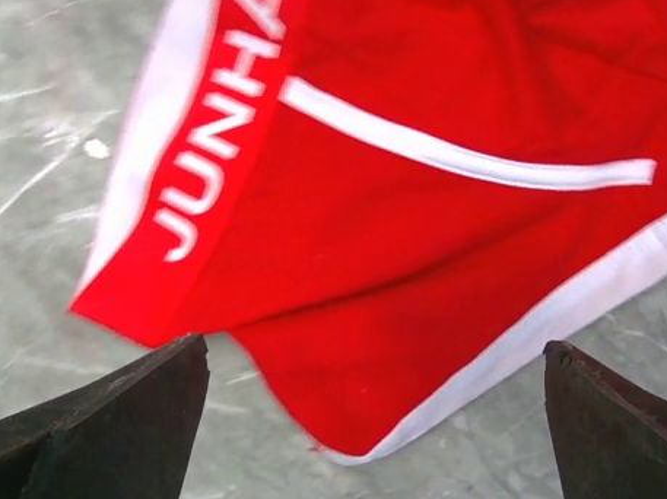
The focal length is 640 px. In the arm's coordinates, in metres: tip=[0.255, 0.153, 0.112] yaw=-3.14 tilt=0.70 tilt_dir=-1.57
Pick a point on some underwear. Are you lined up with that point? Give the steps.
Underwear: at (437, 102)
Spot straight below the gripper: (381, 285)
Gap right in the image ~ 0.020 m
Gap up in the image ~ 0.065 m
Image right, in the arm's axes = (cos(yaw), sin(yaw)) = (cos(-3.14), sin(-3.14)) = (-1.000, -0.002)
Image up, in the arm's axes = (-sin(yaw), cos(yaw)) = (0.002, -1.000)
Move = gap right * image right + gap up * image up = 0.020 * (-1.000, -0.002) + 0.065 * (0.002, -1.000) = (-0.020, -0.065) m
Target = tip + move = (0.255, 0.153) + (-0.020, -0.065) = (0.235, 0.088) m
Length of the move = sqrt((-0.020)**2 + (-0.065)**2) = 0.068 m
Lined up (within 0.02 m)? 0.068 >= 0.02, so no
